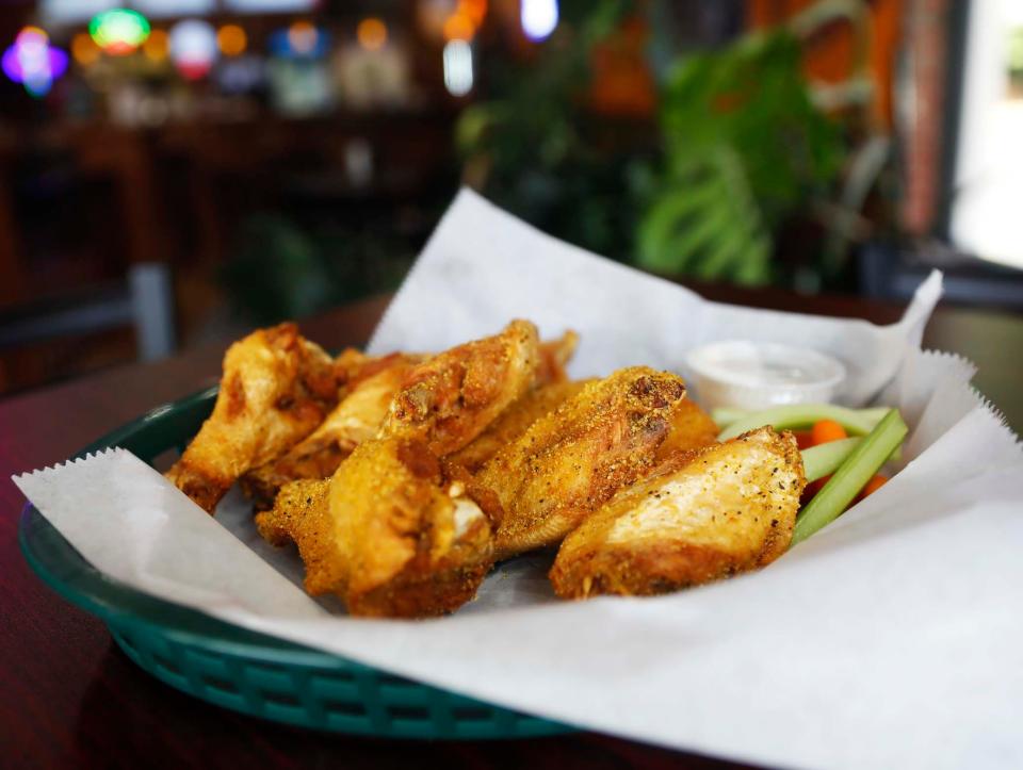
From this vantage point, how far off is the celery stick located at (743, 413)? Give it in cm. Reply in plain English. In this image, the depth of the celery stick located at (743, 413) is roughly 59.6 centimeters.
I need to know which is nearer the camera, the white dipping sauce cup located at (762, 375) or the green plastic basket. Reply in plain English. Comparing the white dipping sauce cup located at (762, 375) and the green plastic basket, the smaller distance from the camera belongs to the green plastic basket.
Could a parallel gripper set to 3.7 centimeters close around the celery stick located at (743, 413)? yes
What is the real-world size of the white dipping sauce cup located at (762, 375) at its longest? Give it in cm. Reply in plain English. Measured end to end, the white dipping sauce cup located at (762, 375) is approximately 6.8 centimeters.
